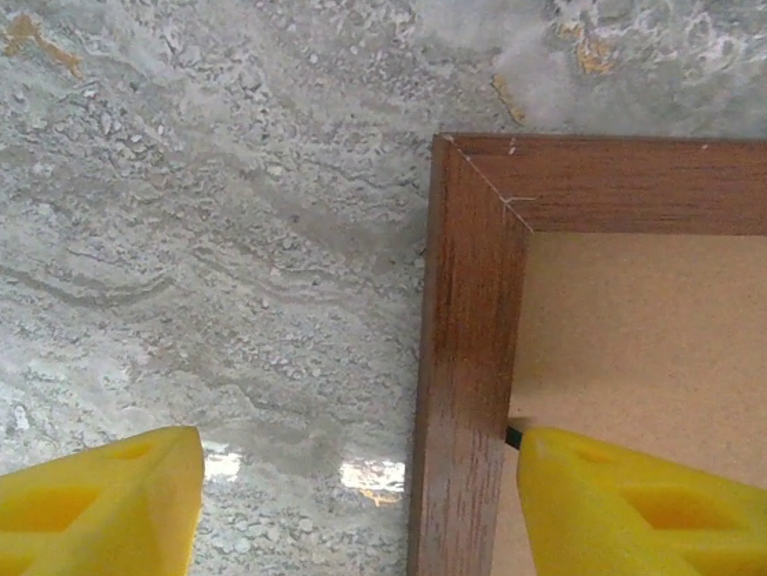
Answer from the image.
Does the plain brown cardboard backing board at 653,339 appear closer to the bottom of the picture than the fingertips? No.
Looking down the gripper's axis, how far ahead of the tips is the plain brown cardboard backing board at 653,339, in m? I'd say 0.023 meters.
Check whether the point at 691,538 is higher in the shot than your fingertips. No.
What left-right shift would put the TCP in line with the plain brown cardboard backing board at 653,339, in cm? 6.0 centimeters right, more or less.
